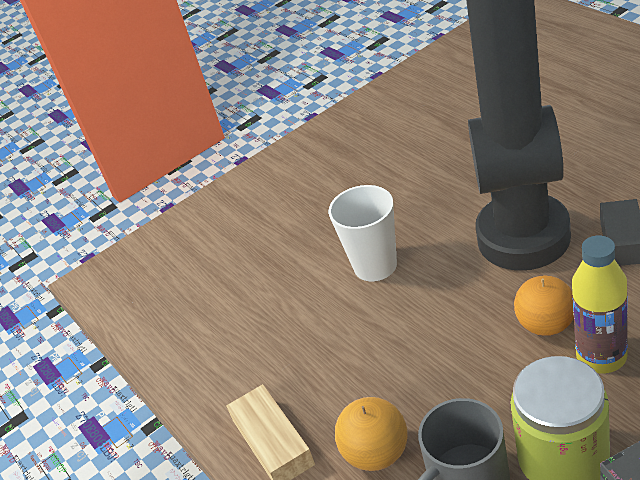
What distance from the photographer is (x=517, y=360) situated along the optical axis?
1016 mm

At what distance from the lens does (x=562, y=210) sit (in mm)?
1120

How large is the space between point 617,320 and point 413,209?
36.7cm

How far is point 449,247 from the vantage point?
1166 millimetres

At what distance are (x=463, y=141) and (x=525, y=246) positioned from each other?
0.271 m

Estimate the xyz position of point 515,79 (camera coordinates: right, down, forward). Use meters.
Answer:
(0.197, -0.161, 0.953)

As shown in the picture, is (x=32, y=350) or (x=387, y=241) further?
(x=32, y=350)

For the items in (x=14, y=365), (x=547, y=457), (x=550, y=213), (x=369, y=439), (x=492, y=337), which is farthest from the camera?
(x=14, y=365)

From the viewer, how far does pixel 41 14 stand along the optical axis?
2090 mm

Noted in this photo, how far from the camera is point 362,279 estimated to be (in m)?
1.157

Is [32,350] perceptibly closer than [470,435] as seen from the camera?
No

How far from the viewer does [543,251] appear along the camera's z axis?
1.087m

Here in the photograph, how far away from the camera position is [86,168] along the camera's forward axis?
2.593 meters

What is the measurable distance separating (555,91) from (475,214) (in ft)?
0.902

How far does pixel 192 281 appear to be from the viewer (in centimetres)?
122.3

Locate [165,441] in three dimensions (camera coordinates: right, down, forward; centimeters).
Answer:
(-29.9, 39.0, 183.2)

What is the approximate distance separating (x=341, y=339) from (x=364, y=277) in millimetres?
95
